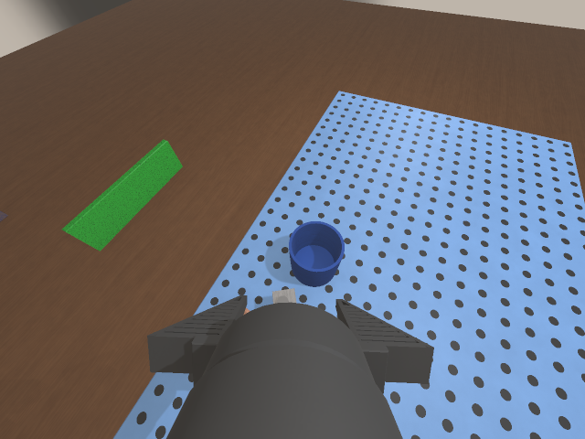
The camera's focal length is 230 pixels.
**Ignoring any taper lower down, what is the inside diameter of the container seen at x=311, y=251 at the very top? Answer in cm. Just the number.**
8

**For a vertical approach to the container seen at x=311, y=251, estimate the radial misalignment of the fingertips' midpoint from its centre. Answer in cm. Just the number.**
13

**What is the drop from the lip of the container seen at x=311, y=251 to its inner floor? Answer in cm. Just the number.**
8

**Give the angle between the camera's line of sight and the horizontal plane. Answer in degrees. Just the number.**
58

